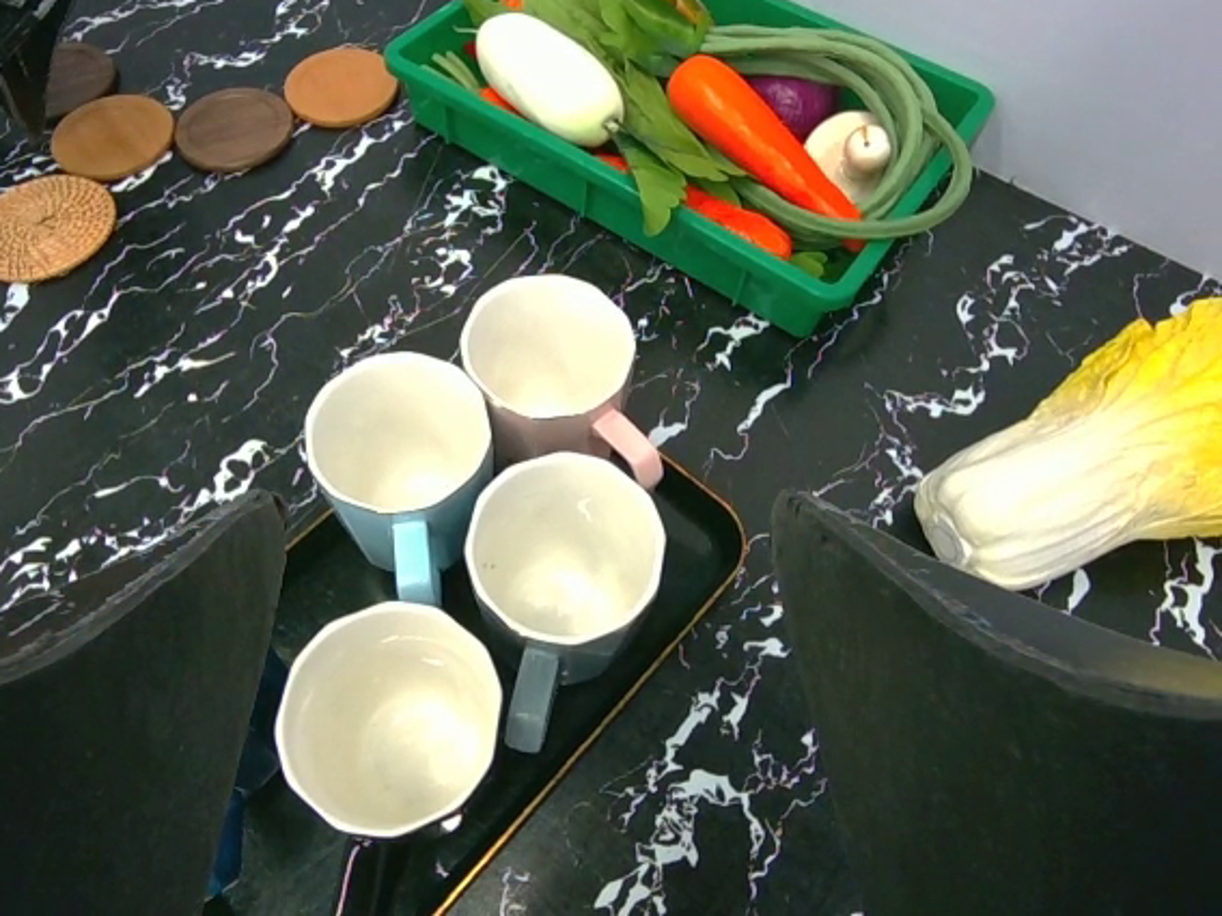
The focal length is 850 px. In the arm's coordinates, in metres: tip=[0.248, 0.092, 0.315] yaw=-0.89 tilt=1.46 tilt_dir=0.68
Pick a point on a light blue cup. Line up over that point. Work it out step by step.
Light blue cup: at (395, 432)
Where the gripper would land: (528, 802)
Offset right in the image ≈ -0.065 m
Offset up in the image ≈ 0.148 m
Image right, in the arm's axes = (cos(yaw), sin(yaw)) = (cos(-0.89), sin(-0.89)) = (0.629, -0.777)
Image up, in the arm's axes = (-sin(yaw), cos(yaw)) = (0.777, 0.629)
Move = offset right × image right + offset up × image up = -0.065 × (0.629, -0.777) + 0.148 × (0.777, 0.629) = (0.074, 0.144) m
Target = tip + move = (0.248, 0.092) + (0.074, 0.144) = (0.322, 0.236) m
Length of the move = √(0.074² + 0.144²) = 0.162 m
Lined up already (within 0.02 m)? 0.162 ≥ 0.02, so no
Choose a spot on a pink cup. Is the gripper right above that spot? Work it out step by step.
Pink cup: at (548, 350)
Where the gripper would land: (528, 802)
Offset right in the image ≈ 0.008 m
Offset up in the image ≈ 0.194 m
Image right, in the arm's axes = (cos(yaw), sin(yaw)) = (cos(-0.89), sin(-0.89)) = (0.629, -0.777)
Image up, in the arm's axes = (-sin(yaw), cos(yaw)) = (0.777, 0.629)
Move = offset right × image right + offset up × image up = 0.008 × (0.629, -0.777) + 0.194 × (0.777, 0.629) = (0.156, 0.116) m
Target = tip + move = (0.248, 0.092) + (0.156, 0.116) = (0.404, 0.208) m
Length of the move = √(0.156² + 0.116²) = 0.194 m
Lined up (within 0.02 m)? 0.194 ≥ 0.02, so no
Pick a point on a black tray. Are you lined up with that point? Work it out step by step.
Black tray: at (289, 873)
Where the gripper would land: (528, 802)
Offset right in the image ≈ -0.109 m
Offset up in the image ≈ -0.030 m
Image right, in the arm's axes = (cos(yaw), sin(yaw)) = (cos(-0.89), sin(-0.89)) = (0.629, -0.777)
Image up, in the arm's axes = (-sin(yaw), cos(yaw)) = (0.777, 0.629)
Move = offset right × image right + offset up × image up = -0.109 × (0.629, -0.777) + (-0.030) × (0.777, 0.629) = (-0.092, 0.066) m
Target = tip + move = (0.248, 0.092) + (-0.092, 0.066) = (0.156, 0.158) m
Length of the move = √((-0.092)² + 0.066²) = 0.113 m
Lined up (within 0.02 m)? 0.113 ≥ 0.02, so no
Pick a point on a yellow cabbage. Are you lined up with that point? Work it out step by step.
Yellow cabbage: at (1115, 462)
Where the gripper would land: (528, 802)
Offset right in the image ≈ 0.290 m
Offset up in the image ≈ 0.142 m
Image right, in the arm's axes = (cos(yaw), sin(yaw)) = (cos(-0.89), sin(-0.89)) = (0.629, -0.777)
Image up, in the arm's axes = (-sin(yaw), cos(yaw)) = (0.777, 0.629)
Move = offset right × image right + offset up × image up = 0.290 × (0.629, -0.777) + 0.142 × (0.777, 0.629) = (0.293, -0.136) m
Target = tip + move = (0.248, 0.092) + (0.293, -0.136) = (0.541, -0.044) m
Length of the move = √(0.293² + (-0.136)²) = 0.323 m
Lined up (within 0.02 m)? 0.323 ≥ 0.02, so no
